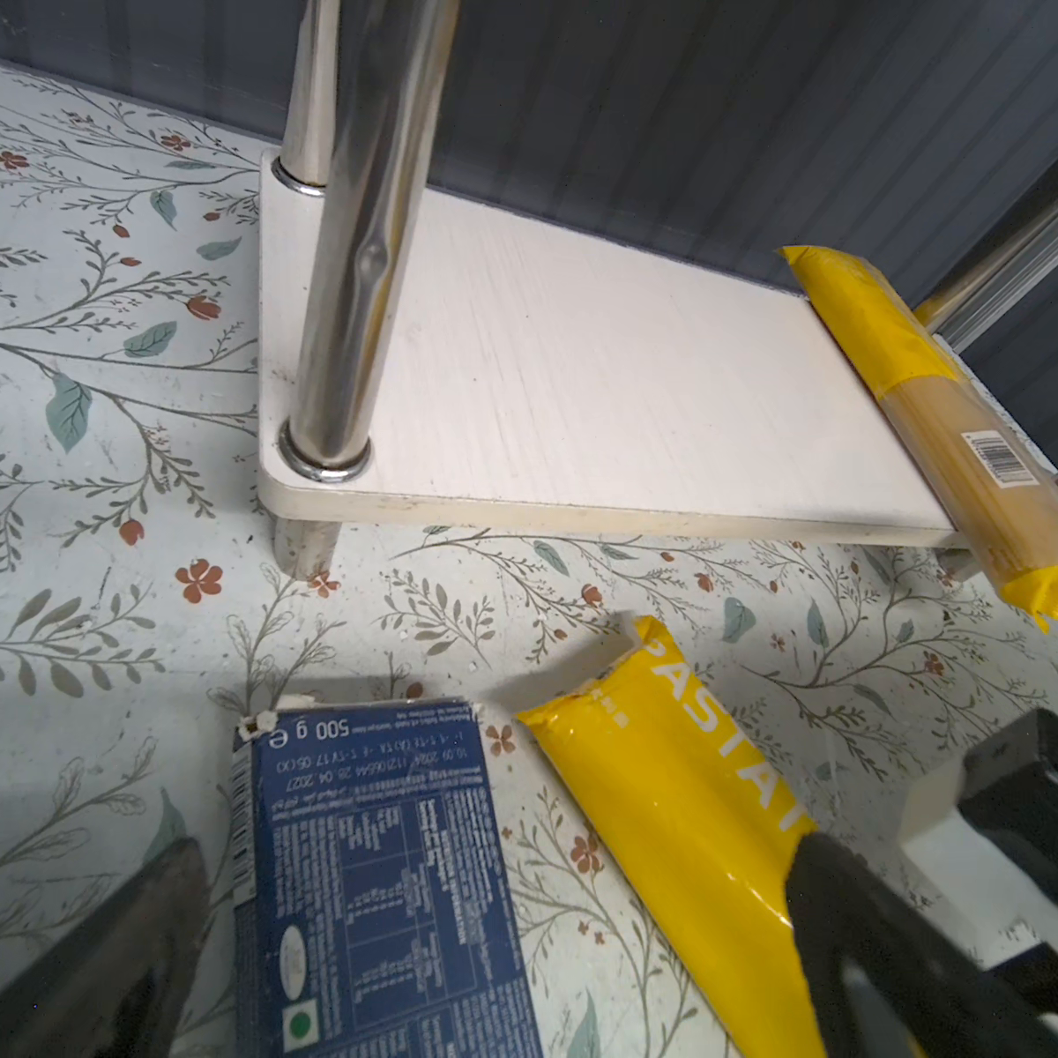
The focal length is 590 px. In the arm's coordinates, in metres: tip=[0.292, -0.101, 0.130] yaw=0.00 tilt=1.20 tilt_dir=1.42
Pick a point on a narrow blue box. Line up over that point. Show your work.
Narrow blue box: pixel (385, 881)
Where the gripper would land: (384, 941)
Gap right in the image ~ -0.002 m
Gap up in the image ~ 0.013 m
Image right, in the arm's axes = (cos(yaw), sin(yaw)) = (cos(0.00), sin(0.00)) = (1.000, 0.000)
Image up, in the arm's axes = (-sin(yaw), cos(yaw)) = (0.000, 1.000)
Move = gap right * image right + gap up * image up = -0.002 * (1.000, 0.000) + 0.013 * (0.000, 1.000) = (-0.002, 0.013) m
New position = tip + move = (0.292, -0.101) + (-0.002, 0.013) = (0.290, -0.088) m
Length of the move = sqrt((-0.002)**2 + 0.013**2) = 0.013 m
Lined up to begin with (within 0.02 m)? 0.013 < 0.02, so yes
